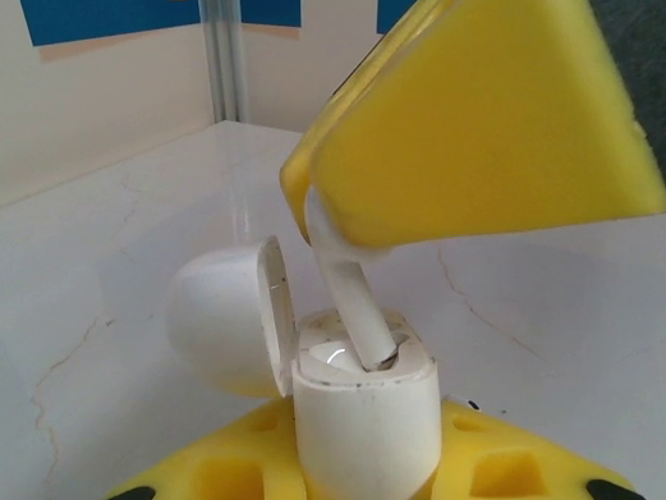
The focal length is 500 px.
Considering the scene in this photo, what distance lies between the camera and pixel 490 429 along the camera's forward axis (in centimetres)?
7.4

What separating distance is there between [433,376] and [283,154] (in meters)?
0.568

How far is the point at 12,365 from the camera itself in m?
0.301

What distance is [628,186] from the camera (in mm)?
52

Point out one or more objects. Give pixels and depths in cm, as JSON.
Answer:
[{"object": "white earbud", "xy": [350, 289], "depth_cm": 7.0}]

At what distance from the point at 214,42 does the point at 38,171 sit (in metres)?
0.310

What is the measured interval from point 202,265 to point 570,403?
26.0 cm

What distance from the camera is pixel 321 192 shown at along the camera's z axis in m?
0.065

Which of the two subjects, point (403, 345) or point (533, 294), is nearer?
point (403, 345)

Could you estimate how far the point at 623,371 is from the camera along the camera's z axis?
0.286 m

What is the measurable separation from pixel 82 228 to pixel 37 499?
268 millimetres

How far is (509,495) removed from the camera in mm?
70

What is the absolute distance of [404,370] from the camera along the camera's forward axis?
65 millimetres

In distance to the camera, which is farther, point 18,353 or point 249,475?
point 18,353

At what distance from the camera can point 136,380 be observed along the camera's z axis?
0.947 ft

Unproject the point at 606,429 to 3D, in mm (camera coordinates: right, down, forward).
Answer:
(141, 93, 252)

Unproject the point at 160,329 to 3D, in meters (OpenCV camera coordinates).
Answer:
(-0.109, 0.050, 0.327)

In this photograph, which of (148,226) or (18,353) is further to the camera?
(148,226)
